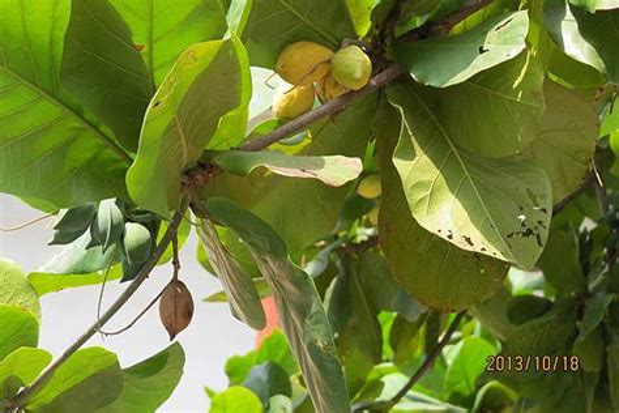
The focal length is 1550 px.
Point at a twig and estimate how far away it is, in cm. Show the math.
Pixel: (110, 313)
Edge pixels: (18, 407), (188, 198)
Apparent size = √((188 − 18)² + (407 − 198)²) = 269 px
True size ≈ 22.3 cm
Depth = focal length × true size ÷ apparent size = 1550 × 22.3 ÷ 269 = 128.5 cm
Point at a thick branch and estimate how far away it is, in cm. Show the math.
Pixel: (323, 110)
Edge pixels: (239, 149), (401, 69)
Apparent size = √((401 − 239)² + (149 − 69)²) = 181 px
True size ≈ 15.3 cm
Depth = focal length × true size ÷ apparent size = 1550 × 15.3 ÷ 181 = 131.0 cm
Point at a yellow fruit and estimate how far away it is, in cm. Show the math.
Pixel: (303, 63)
Edge pixels: (276, 69), (332, 56)
Apparent size = √((332 − 276)² + (69 − 56)²) = 57 px
True size ≈ 5.1 cm
Depth = focal length × true size ÷ apparent size = 1550 × 5.1 ÷ 57 = 138.7 cm
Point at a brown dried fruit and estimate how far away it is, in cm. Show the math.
Pixel: (175, 307)
Edge pixels: (171, 340), (178, 280)
Apparent size = √((178 − 171)² + (340 − 280)²) = 60 px
True size ≈ 5.0 cm
Depth = focal length × true size ÷ apparent size = 1550 × 5.0 ÷ 60 = 129.2 cm
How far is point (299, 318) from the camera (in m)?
1.244
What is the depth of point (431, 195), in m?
1.341
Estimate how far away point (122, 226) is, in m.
1.317
